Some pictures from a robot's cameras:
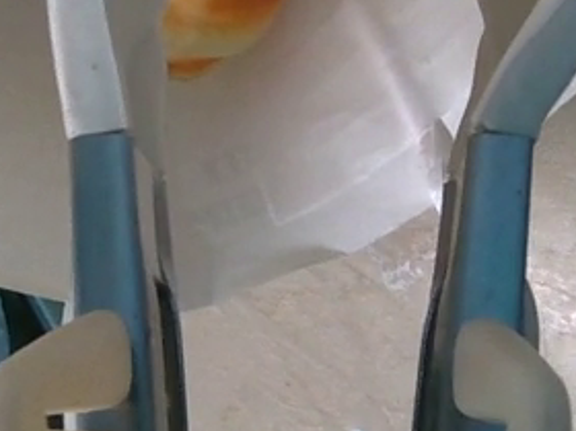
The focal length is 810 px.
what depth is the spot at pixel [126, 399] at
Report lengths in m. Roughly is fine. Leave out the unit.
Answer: 0.08
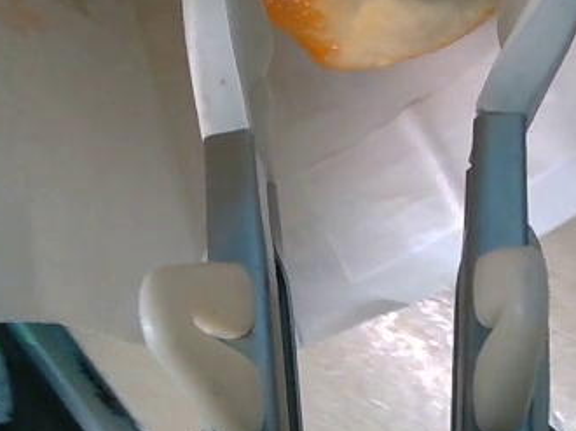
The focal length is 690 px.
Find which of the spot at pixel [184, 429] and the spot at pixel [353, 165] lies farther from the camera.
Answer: spot at pixel [184, 429]
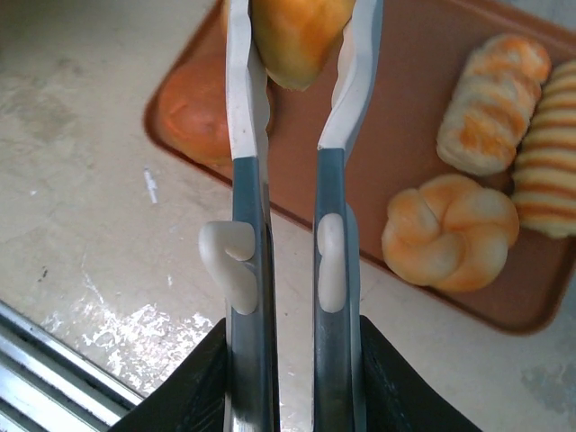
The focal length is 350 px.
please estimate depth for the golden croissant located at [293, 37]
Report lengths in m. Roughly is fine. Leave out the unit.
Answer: 0.11
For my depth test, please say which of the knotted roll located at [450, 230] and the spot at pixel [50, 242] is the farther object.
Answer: spot at pixel [50, 242]
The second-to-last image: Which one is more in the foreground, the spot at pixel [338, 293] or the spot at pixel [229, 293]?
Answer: spot at pixel [229, 293]
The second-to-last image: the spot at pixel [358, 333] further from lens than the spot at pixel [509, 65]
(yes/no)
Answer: yes
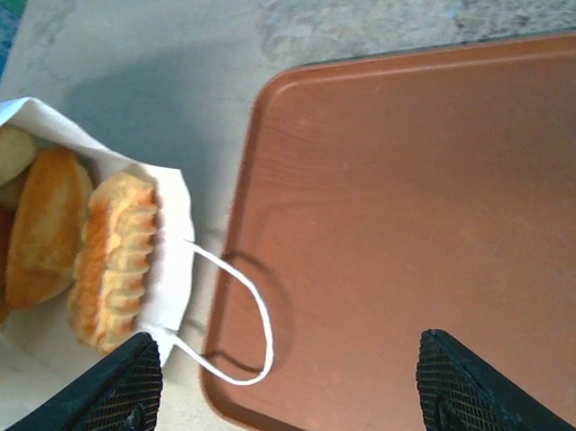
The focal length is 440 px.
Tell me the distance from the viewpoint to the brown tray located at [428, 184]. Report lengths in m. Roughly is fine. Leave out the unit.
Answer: 0.28
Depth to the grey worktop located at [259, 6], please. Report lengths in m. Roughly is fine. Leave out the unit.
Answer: 0.41
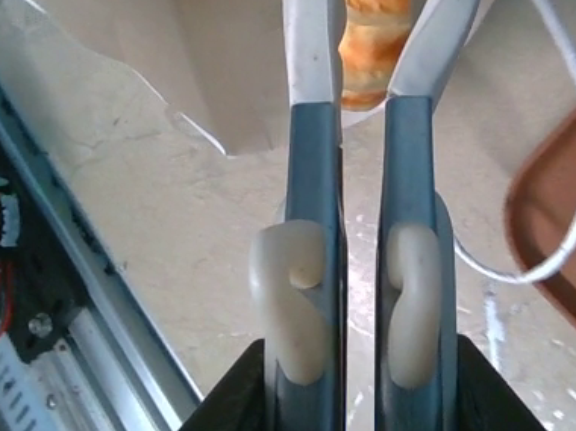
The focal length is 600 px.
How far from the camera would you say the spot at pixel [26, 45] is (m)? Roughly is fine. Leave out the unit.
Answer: 0.44
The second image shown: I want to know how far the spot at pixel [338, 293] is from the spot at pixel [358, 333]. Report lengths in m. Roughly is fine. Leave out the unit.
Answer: 0.02
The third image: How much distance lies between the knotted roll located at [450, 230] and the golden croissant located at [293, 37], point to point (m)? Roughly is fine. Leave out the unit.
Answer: 0.20
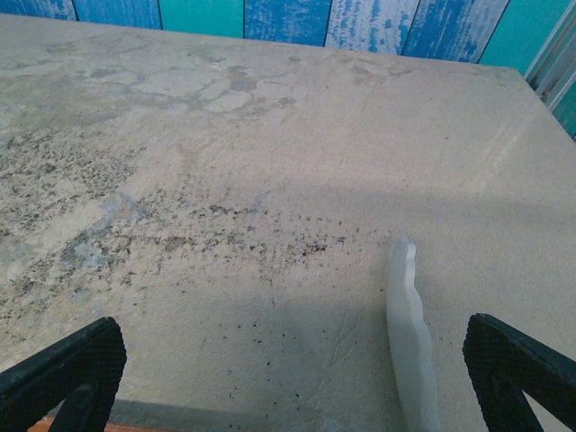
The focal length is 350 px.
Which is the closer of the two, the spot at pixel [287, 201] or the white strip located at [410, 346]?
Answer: white strip located at [410, 346]
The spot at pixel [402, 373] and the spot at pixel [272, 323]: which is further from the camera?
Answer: spot at pixel [272, 323]
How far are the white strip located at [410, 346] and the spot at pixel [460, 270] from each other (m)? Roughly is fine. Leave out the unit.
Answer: 0.08
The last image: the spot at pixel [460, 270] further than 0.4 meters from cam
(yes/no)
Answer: no
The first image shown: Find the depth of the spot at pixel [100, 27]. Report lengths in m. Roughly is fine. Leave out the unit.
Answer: 0.08
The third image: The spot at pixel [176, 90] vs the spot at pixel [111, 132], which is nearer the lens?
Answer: spot at pixel [176, 90]
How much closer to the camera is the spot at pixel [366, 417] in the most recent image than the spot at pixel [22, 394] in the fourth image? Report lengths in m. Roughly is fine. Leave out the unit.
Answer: 0.20
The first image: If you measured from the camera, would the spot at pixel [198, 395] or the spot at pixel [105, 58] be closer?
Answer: spot at pixel [105, 58]
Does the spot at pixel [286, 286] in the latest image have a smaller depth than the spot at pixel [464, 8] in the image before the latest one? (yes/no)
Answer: no
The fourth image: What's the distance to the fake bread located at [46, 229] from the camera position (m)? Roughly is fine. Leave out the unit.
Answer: 0.37
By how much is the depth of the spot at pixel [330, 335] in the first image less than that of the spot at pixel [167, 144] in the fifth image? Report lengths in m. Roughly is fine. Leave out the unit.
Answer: 0.13
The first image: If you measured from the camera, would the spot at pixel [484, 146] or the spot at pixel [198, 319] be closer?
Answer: spot at pixel [484, 146]
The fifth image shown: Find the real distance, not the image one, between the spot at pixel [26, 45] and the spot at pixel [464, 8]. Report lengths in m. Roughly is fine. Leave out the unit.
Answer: 0.42
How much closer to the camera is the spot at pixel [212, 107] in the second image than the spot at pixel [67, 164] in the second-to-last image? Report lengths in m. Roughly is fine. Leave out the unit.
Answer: 0.31
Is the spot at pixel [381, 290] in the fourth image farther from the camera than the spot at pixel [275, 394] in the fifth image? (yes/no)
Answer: yes
